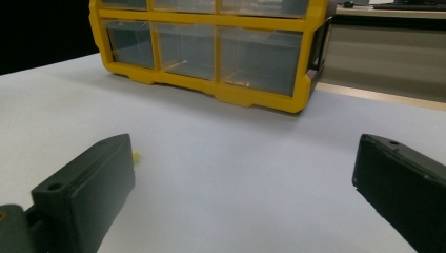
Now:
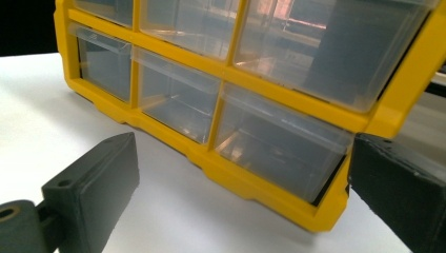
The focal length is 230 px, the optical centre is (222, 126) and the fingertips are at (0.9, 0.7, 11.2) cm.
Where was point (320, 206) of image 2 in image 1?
[293, 90]
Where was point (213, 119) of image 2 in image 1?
[214, 56]
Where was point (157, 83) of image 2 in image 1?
[171, 50]
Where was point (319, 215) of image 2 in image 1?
[294, 97]
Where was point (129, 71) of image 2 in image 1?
[150, 41]
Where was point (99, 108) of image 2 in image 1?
[133, 78]
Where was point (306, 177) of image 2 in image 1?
[285, 81]
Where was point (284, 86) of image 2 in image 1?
[255, 16]
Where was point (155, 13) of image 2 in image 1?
out of view
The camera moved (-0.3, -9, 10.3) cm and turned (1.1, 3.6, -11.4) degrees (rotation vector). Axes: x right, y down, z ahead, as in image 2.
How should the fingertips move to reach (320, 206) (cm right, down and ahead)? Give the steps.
Same point in image 1: (293, 90)
Lens distortion: small
Corrected for the turn = (293, 90) rotated by (-1.1, -3.6, 11.4) degrees = (283, 108)
Parallax in y = 108 - 206 = -98 px
Pixels from centre = 108 - 126 = -18 px
Depth = (focal length × move down - pixels from centre × move ahead) / parallax = (230 × (-9) - (-18) × 10.3) / (-98) = (-2070 - (-185.4)) / (-98) = -1884.6 / (-98) = 19.2 cm
Right of the camera = (x - centre x) × depth / focal length = (320 - 222) × 19.2 / 230 = 8.2 cm
Down from the camera = (y - centre y) × depth / focal length = (206 - 126) × 19.2 / 230 = 6.7 cm
Offset = (right, down, depth) - fingertips = (8.2, 6.7, 19.2) - (0.9, 0.7, 11.2) = (7.3, 6.0, 8.0) cm
Is that point where the fingertips would close? no
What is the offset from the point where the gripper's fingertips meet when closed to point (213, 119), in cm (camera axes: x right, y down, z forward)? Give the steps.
Same point in image 1: (214, 56)
Lens distortion: small
Corrected for the turn = (214, 56) rotated by (-1.1, -3.6, 11.4) degrees = (213, 59)
Parallax in y = 59 - 119 = -60 px
Pixels from centre = 59 - 126 = -67 px
Depth = (focal length × move down - pixels from centre × move ahead) / parallax = (230 × (-9) - (-67) × 10.3) / (-60) = (-2070 - (-690.1)) / (-60) = -1379.9 / (-60) = 23.0 cm
Right of the camera = (x - centre x) × depth / focal length = (213 - 222) × 23.0 / 230 = -0.9 cm
Down from the camera = (y - centre y) × depth / focal length = (119 - 126) × 23.0 / 230 = -0.7 cm
Offset = (right, down, depth) - fingertips = (-0.9, -0.7, 23.0) - (0.9, 0.7, 11.2) = (-1.8, -1.4, 11.8) cm
Is that point where the fingertips would close? no
